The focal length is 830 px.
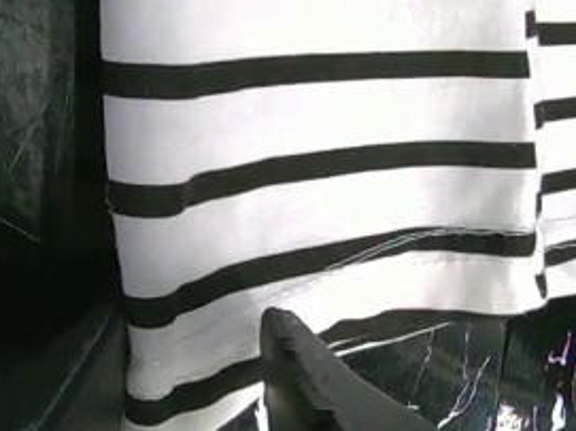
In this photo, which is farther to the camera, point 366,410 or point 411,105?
point 411,105

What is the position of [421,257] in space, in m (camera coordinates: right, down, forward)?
(0.029, 0.010, 0.190)

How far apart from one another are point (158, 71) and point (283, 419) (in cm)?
6.0

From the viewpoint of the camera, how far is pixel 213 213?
15.0cm

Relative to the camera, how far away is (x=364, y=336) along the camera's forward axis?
0.19 meters

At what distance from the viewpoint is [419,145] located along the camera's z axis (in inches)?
7.14

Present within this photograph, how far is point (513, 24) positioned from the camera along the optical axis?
18.4 centimetres

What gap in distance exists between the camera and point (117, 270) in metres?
0.15

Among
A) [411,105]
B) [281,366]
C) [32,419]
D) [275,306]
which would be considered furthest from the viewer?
[411,105]

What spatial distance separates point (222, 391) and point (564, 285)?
0.370 ft

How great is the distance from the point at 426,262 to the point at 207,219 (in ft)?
0.20

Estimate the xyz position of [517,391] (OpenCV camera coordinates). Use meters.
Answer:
(0.066, 0.051, 0.246)

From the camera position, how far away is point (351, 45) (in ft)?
0.54

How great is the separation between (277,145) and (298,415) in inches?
2.37

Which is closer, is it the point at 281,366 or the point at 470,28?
the point at 281,366

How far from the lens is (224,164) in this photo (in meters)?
0.15

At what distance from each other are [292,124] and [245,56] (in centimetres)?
1.9

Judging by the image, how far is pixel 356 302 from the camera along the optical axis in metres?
0.18

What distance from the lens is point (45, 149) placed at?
0.436ft

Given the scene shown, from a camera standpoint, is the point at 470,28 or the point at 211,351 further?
the point at 470,28

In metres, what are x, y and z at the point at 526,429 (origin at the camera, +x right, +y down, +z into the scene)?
(0.070, 0.064, 0.255)

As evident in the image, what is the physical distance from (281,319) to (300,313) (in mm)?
28

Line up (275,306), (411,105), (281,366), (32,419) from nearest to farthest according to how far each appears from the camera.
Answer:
(32,419) → (281,366) → (275,306) → (411,105)
